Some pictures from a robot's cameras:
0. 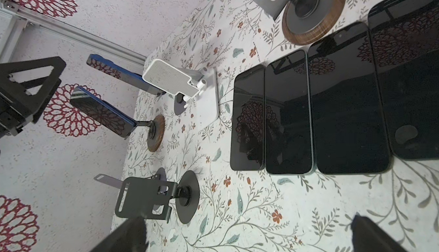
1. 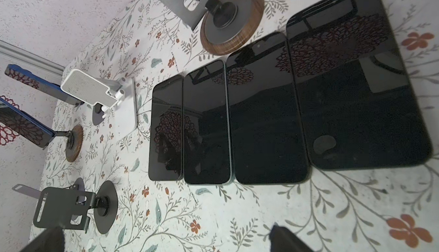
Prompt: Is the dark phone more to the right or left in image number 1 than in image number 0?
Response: left

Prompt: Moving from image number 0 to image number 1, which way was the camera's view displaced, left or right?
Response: right

